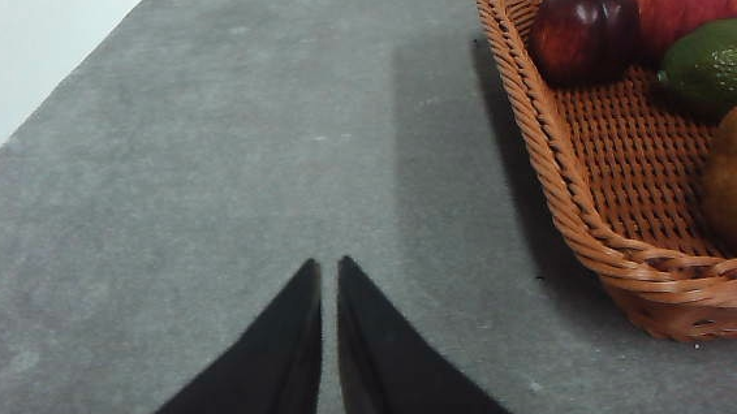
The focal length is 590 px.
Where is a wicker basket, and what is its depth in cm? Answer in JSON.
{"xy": [616, 159], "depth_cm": 31.2}
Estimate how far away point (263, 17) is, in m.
0.578
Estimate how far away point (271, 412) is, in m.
0.073
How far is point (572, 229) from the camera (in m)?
0.207
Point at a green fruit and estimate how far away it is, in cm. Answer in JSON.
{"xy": [698, 73], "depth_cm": 30.9}
